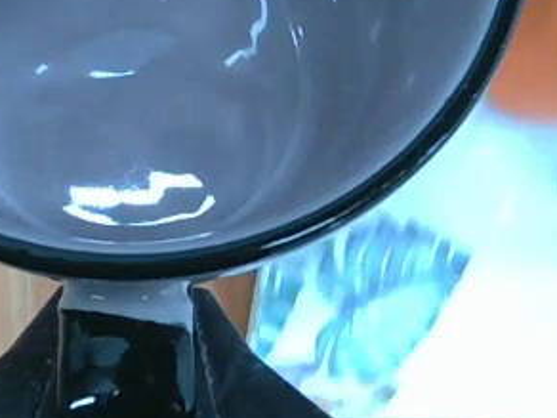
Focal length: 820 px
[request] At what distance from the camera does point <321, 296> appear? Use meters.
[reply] The camera is 0.282 meters from point <321, 296>.
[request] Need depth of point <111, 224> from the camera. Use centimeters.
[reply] Looks like 14.4 centimeters.
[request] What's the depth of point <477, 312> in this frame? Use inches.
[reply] About 12.6 inches from the camera.
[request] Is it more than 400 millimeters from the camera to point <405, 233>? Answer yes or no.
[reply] no
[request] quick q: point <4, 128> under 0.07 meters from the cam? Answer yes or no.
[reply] no
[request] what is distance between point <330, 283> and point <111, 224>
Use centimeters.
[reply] They're about 14.8 centimeters apart.
